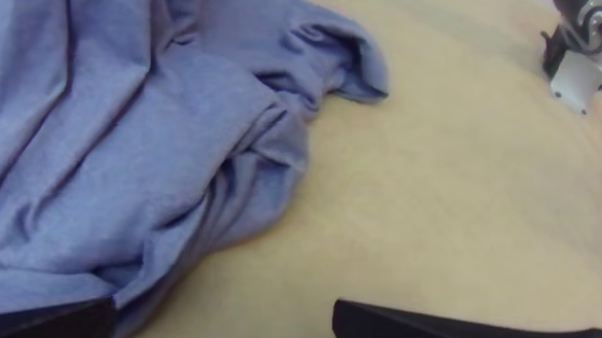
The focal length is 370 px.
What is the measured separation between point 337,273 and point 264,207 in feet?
0.176

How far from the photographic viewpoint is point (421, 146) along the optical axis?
25.9 cm

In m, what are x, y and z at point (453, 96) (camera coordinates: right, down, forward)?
(0.135, -0.065, 0.301)

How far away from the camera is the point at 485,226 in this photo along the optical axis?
224mm

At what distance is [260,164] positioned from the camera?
200 millimetres

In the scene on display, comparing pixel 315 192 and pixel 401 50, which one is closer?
pixel 315 192

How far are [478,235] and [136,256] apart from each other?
20.4cm

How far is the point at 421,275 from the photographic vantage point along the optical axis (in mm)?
199

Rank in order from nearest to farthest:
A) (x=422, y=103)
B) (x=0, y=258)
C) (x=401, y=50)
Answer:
(x=0, y=258) < (x=422, y=103) < (x=401, y=50)

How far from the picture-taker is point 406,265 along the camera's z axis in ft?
0.661

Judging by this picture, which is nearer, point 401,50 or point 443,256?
point 443,256

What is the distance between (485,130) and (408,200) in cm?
11.2

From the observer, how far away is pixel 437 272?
0.201 meters

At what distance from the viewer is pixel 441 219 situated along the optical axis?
223mm

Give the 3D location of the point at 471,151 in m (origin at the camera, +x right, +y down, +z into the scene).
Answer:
(0.130, -0.016, 0.263)

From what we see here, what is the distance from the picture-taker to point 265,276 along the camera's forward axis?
0.622 feet

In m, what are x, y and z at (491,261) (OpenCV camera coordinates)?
(0.123, 0.052, 0.208)

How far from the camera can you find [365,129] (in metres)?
0.263

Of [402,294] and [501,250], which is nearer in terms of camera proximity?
[402,294]

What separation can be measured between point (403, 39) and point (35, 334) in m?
0.372

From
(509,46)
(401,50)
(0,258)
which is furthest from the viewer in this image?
(509,46)

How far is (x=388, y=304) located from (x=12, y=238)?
208mm

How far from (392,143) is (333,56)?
0.078 metres
